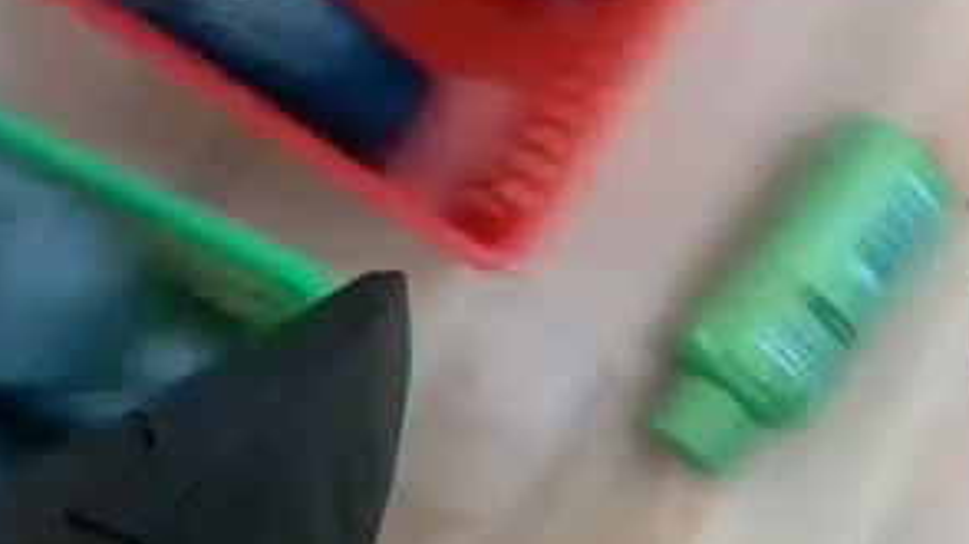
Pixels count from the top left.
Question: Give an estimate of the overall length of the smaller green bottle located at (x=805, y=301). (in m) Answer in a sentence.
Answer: It comes to about 0.099 meters.

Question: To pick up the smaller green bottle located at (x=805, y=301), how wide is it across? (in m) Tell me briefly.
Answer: Probably around 0.032 meters.

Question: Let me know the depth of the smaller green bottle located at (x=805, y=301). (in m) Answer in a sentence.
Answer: The camera is 0.255 meters from the smaller green bottle located at (x=805, y=301).

